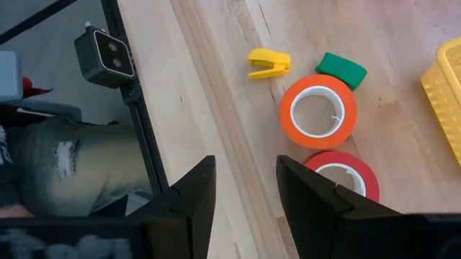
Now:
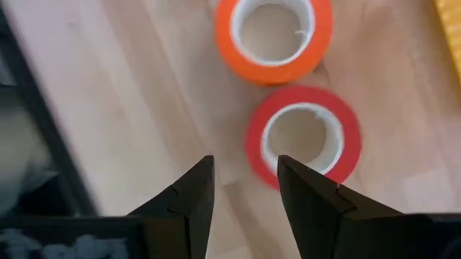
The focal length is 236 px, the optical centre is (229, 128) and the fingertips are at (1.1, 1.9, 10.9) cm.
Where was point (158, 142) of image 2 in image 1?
[232, 184]
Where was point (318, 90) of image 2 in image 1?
[347, 155]
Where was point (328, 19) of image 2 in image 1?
[353, 108]
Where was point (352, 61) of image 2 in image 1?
[372, 136]
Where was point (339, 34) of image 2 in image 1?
[362, 117]
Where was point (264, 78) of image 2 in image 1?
[309, 145]
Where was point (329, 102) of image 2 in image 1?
[355, 164]
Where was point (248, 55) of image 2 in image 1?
[299, 129]
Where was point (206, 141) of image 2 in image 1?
[266, 186]
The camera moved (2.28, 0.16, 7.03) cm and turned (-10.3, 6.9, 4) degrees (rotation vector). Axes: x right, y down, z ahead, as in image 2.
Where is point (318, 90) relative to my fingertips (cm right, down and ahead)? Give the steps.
In image 1: (347, 155)
Lens distortion: small, but the shift is too small to rely on once the turn is undone
Estimated depth ≈ 12.2 cm
Right of the camera = (x − centre x) × depth / focal length = (318 − 229) × 12.2 / 236 = 4.6 cm
Down from the camera = (y − centre y) × depth / focal length = (90 − 128) × 12.2 / 236 = -2.0 cm
Offset = (right, down, depth) − fingertips = (4.6, -2.0, 12.2) − (1.1, 1.9, 10.9) = (3.5, -3.9, 1.3) cm
If I closed now, would that point be between the fingertips? no
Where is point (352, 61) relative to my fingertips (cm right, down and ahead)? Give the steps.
In image 1: (372, 136)
Lens distortion: small
With the camera's turn undone = (372, 136) rotated by (10.3, -6.9, -4) degrees = (336, 86)
Parallax in y = 86 − 61 = 25 px
Pixels from centre = 86 − 128 = -42 px
Depth = (focal length × move down − pixels from centre × move ahead) / parallax = (236 × 0.16 − (-42) × 7.03) / 25 = (37.76 − (-295.26)) / 25 = 333.02 / 25 = 13.3 cm
Right of the camera = (x − centre x) × depth / focal length = (352 − 229) × 13.3 / 236 = 6.9 cm
Down from the camera = (y − centre y) × depth / focal length = (61 − 128) × 13.3 / 236 = -3.8 cm
Offset = (right, down, depth) − fingertips = (6.9, -3.8, 13.3) − (1.1, 1.9, 10.9) = (5.8, -5.7, 2.4) cm
If I closed now, would that point be between the fingertips? no
